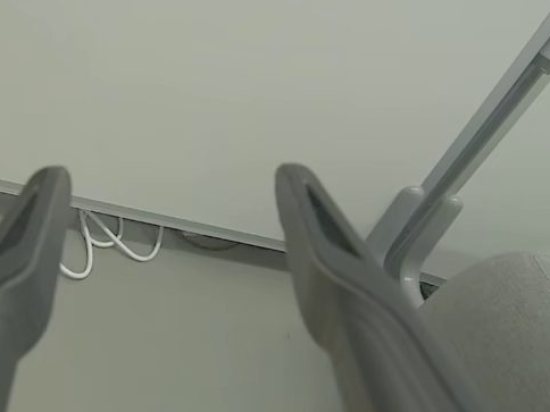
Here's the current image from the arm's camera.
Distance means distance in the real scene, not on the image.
Between the spot at pixel <175, 144> and the spot at pixel <76, 263>, what's the distance? Use a full sentence.
Answer: The distance from the spot at pixel <175, 144> to the spot at pixel <76, 263> is 223 millimetres.
What is the direct line distance between the spot at pixel <438, 165> and the spot at pixel <527, 364>? Use a full sentence.
Answer: Measured in 3D, the distance from the spot at pixel <438, 165> to the spot at pixel <527, 364> is 371 millimetres.
Is the spot at pixel <527, 364> further away from the camera than the spot at pixel <243, 123>?
Answer: no
Work out whether the spot at pixel <438, 165> or the spot at pixel <175, 144> is the more distant one. Use a full sentence.
Answer: Of the spot at pixel <438, 165> and the spot at pixel <175, 144>, the one sitting further away is the spot at pixel <438, 165>.
what is distance of the spot at pixel <76, 263> to the camera
Use a full sentence.
Answer: The spot at pixel <76, 263> has a depth from the camera of 772 millimetres.
Okay, the spot at pixel <41, 386> versus the spot at pixel <272, 153>: which one's closer to the camera? Use a full sentence.
Answer: Between the spot at pixel <272, 153> and the spot at pixel <41, 386>, the nearer to the camera turns out to be the spot at pixel <41, 386>.
Roughly how far is the spot at pixel <272, 153> from the spot at pixel <243, 123> in the actual scene? Use a full sentence.
Answer: The vector from the spot at pixel <272, 153> to the spot at pixel <243, 123> has a length of 69 millimetres.
